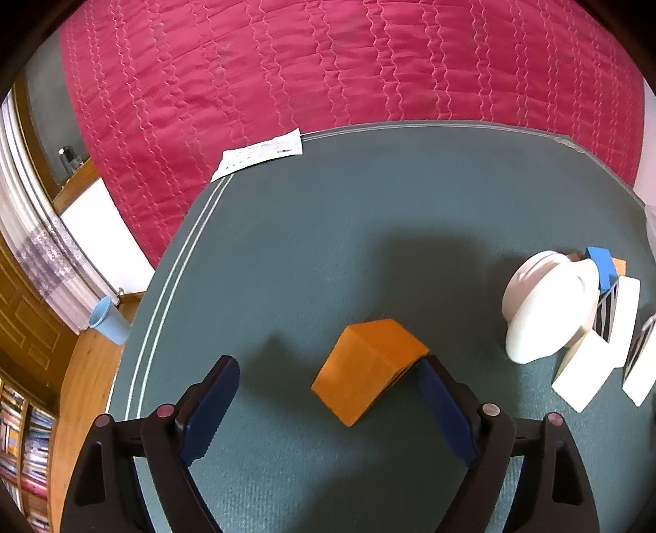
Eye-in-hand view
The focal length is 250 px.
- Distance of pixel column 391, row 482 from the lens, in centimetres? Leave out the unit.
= 8.5
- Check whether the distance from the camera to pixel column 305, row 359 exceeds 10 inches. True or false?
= false
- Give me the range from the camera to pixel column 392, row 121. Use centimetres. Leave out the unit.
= 37.9
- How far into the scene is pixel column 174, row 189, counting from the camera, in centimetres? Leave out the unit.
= 47.8
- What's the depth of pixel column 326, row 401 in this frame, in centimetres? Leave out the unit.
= 11.3
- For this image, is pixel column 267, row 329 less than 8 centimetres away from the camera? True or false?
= false
